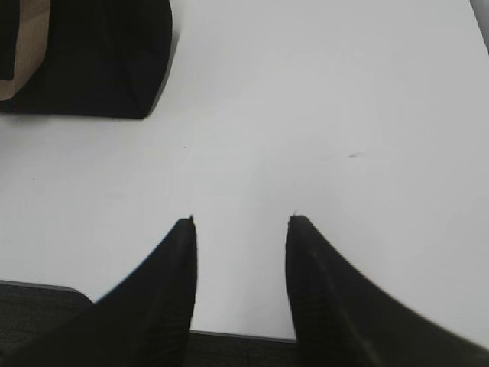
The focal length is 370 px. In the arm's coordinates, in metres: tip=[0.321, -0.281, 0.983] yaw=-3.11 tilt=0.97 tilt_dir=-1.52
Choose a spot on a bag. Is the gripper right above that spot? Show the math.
Bag: at (92, 57)
Where the gripper would land: (246, 336)
Offset right in the image ≈ -0.137 m
Offset up in the image ≈ 0.230 m
Image right, in the arm's axes = (cos(yaw), sin(yaw)) = (cos(-3.11), sin(-3.11)) = (-1.000, -0.032)
Image up, in the arm's axes = (-sin(yaw), cos(yaw)) = (0.032, -1.000)
Move = offset right × image right + offset up × image up = -0.137 × (-1.000, -0.032) + 0.230 × (0.032, -1.000) = (0.144, -0.226) m
Target = tip + move = (0.321, -0.281) + (0.144, -0.226) = (0.465, -0.507) m
Length of the move = √(0.144² + (-0.226)²) = 0.268 m
Lined up (within 0.02 m)? 0.268 ≥ 0.02, so no
